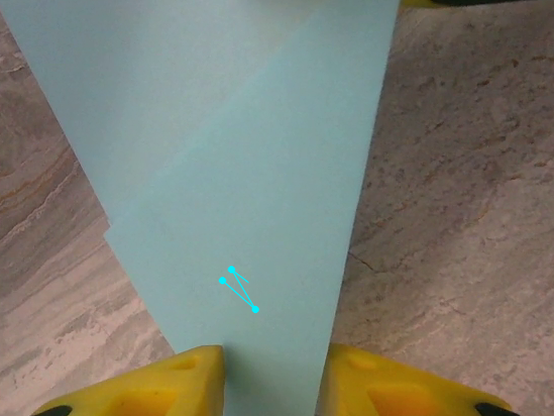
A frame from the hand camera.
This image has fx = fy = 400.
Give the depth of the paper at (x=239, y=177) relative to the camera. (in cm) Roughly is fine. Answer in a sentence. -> Looking through the camera, the paper at (x=239, y=177) is about 9cm away.
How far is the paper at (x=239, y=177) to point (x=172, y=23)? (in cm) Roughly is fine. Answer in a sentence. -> Measured point to point, the paper at (x=239, y=177) and point (x=172, y=23) are 4cm apart.
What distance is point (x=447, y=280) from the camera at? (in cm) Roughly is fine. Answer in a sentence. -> Relative to the camera, point (x=447, y=280) sits at a depth of 11cm.
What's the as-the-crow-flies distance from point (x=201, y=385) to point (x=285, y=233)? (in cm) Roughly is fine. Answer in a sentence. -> The distance of point (x=201, y=385) from point (x=285, y=233) is about 3cm.
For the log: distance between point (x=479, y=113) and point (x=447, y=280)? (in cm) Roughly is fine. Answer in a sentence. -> Measured in 3D, the distance from point (x=479, y=113) to point (x=447, y=280) is 5cm.
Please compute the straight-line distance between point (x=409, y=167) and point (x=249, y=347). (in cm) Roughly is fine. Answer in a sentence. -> Between point (x=409, y=167) and point (x=249, y=347), the distance is 6cm.
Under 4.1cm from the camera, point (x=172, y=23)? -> no
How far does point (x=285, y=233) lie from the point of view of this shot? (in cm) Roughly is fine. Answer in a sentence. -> The estimated depth of point (x=285, y=233) from the camera is 9cm.
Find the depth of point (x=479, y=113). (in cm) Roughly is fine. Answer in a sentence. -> Point (x=479, y=113) has a depth from the camera of 11cm.
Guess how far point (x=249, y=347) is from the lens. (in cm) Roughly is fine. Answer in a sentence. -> Measured from the camera, point (x=249, y=347) is 9cm away.
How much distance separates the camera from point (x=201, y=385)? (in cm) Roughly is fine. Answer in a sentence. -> The camera is separated from point (x=201, y=385) by 7cm.
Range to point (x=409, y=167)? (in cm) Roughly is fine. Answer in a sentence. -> The camera sees point (x=409, y=167) at a depth of 11cm.
